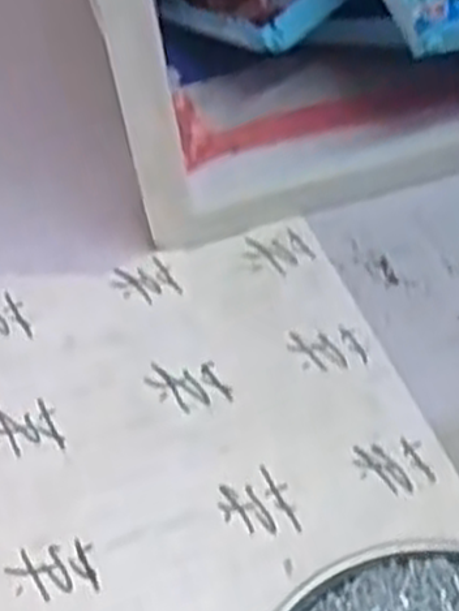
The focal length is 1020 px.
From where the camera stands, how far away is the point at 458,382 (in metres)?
0.447

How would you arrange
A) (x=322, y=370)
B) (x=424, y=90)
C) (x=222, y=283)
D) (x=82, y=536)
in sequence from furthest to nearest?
(x=424, y=90) → (x=222, y=283) → (x=322, y=370) → (x=82, y=536)

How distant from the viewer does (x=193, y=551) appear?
0.397 metres

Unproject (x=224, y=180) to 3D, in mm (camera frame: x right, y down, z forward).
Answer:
(-2, -64, 533)

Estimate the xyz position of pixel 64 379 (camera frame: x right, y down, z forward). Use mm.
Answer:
(-76, 35, 475)

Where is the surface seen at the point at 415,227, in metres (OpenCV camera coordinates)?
(0.095, -0.040, 0.515)

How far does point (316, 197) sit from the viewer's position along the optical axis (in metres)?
0.530

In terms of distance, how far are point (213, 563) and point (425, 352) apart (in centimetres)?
14.4

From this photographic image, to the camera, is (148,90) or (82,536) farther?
(148,90)

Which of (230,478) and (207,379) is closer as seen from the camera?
(230,478)

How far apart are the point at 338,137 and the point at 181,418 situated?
187 mm

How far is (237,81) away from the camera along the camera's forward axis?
0.587 m

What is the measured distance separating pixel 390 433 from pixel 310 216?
0.145 meters

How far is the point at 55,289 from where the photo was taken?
518 millimetres

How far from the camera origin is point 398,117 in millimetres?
552

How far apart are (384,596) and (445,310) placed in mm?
163

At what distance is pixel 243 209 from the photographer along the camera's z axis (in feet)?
1.724

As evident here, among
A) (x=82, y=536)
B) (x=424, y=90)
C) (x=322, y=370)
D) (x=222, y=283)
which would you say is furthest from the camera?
(x=424, y=90)

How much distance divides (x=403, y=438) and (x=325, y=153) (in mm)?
180

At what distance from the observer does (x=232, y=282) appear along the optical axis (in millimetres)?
505

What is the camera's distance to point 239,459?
42.5 centimetres

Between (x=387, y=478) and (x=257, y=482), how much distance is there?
0.176 ft
